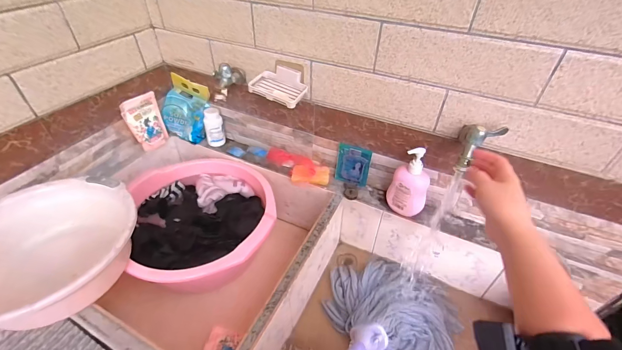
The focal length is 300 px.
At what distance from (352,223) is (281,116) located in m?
0.36

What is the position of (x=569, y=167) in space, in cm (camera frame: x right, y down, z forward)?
(50.1, -1.5, 57.9)

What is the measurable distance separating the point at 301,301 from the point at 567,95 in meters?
0.68

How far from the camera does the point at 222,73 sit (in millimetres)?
750

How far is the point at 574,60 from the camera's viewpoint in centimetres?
48.3

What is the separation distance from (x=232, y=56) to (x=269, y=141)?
0.26 m

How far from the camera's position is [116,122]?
85.5 cm

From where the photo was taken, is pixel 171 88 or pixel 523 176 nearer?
pixel 523 176

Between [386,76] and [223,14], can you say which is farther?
[223,14]

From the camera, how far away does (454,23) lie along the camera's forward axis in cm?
52.6

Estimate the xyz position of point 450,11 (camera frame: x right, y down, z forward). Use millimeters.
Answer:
(243, -284, 519)

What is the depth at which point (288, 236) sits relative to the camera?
940 millimetres

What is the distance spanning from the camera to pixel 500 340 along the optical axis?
0.931ft

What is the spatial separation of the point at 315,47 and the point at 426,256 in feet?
1.77

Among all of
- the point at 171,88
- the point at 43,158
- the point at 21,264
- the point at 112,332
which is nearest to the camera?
the point at 112,332

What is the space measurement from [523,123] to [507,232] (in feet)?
1.16

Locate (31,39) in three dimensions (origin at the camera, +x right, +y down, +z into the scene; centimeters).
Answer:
(-58.6, -28.5, 62.5)

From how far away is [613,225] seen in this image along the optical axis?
24.20 inches

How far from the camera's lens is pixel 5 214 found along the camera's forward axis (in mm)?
618

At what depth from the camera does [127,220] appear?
595 millimetres

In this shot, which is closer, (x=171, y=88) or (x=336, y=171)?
(x=336, y=171)

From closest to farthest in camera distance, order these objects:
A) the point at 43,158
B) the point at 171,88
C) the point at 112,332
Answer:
the point at 112,332 → the point at 43,158 → the point at 171,88

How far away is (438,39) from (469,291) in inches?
25.14
